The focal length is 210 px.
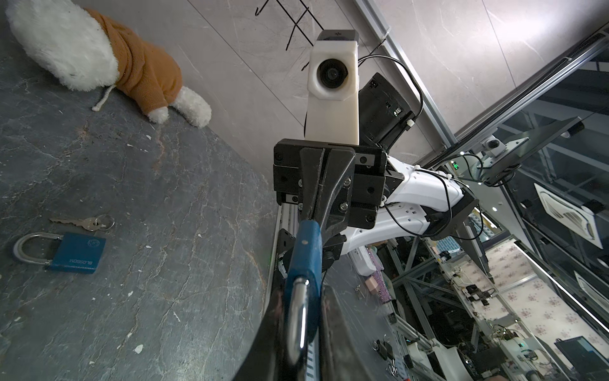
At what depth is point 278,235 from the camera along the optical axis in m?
0.529

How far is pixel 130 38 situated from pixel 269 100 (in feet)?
1.039

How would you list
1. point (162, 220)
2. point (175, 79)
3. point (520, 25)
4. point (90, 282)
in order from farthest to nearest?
point (520, 25) > point (175, 79) > point (162, 220) > point (90, 282)

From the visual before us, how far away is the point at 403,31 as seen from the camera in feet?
1.734

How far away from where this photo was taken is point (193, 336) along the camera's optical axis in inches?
10.55

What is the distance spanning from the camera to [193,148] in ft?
1.583

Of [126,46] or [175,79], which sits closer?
[126,46]

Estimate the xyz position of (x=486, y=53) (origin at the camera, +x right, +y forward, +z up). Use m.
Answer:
(0.477, 0.555, 0.310)

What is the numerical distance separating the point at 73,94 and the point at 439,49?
0.772 m

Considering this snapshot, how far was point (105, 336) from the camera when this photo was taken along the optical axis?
0.211 metres

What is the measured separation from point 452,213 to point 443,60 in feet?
1.306

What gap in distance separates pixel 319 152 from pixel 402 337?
0.800 meters

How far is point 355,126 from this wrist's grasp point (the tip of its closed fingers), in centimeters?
13.6

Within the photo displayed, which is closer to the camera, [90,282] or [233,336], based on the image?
[90,282]

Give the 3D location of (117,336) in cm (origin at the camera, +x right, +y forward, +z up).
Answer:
(-19.1, 21.8, -14.9)

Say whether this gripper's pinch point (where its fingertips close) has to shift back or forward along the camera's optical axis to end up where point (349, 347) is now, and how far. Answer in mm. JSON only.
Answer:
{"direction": "back", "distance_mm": 36}

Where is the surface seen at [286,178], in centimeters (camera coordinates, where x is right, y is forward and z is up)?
(-1.7, 20.2, 0.2)

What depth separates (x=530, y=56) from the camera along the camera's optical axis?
559 millimetres

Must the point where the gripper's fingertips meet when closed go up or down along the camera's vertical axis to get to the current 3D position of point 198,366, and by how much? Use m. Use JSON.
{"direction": "down", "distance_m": 0.155}

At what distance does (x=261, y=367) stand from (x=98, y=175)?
369mm

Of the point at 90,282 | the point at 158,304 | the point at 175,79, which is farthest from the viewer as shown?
the point at 175,79

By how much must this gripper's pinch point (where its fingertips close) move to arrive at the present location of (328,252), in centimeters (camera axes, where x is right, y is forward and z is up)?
(4.5, 29.5, -7.2)

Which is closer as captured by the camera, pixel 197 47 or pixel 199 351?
pixel 199 351

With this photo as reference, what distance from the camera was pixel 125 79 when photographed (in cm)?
38.1

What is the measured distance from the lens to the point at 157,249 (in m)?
0.298

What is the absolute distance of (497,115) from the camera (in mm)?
603

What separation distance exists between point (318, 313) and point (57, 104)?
0.459 meters
